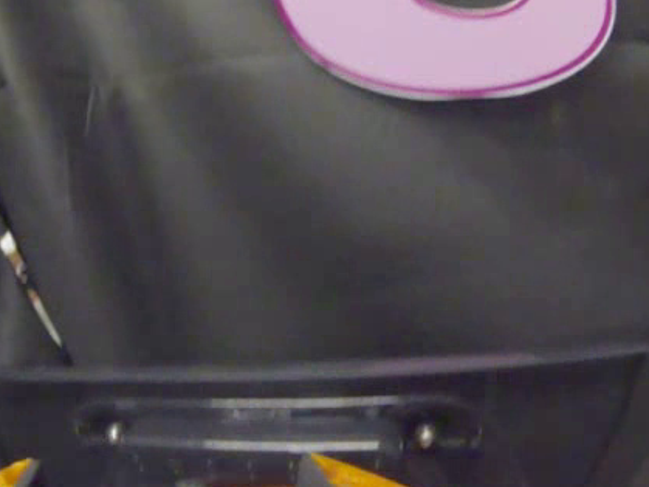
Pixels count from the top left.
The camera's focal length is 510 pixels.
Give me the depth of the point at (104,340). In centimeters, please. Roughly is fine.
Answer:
41
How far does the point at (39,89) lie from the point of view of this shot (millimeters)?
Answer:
330
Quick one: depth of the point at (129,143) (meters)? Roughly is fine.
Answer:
0.39
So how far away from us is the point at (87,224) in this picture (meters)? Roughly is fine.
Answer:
0.38
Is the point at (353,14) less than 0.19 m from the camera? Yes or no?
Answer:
No.
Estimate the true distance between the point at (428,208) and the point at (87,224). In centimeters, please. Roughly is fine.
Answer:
28
